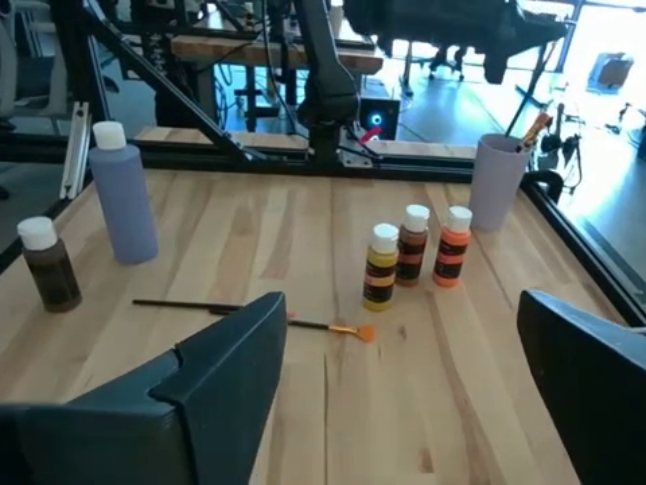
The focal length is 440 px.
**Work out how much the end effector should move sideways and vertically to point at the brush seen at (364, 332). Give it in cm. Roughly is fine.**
left: 2, down: 20

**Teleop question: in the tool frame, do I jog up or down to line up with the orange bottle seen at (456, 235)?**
down

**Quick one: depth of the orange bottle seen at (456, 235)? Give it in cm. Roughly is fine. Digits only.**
51

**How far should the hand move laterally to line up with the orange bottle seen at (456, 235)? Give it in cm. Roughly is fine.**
right: 9

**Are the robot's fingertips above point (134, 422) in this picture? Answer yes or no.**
Yes.

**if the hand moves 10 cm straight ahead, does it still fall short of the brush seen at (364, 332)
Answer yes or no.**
Yes.

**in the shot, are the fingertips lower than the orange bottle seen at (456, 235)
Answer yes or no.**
Yes.

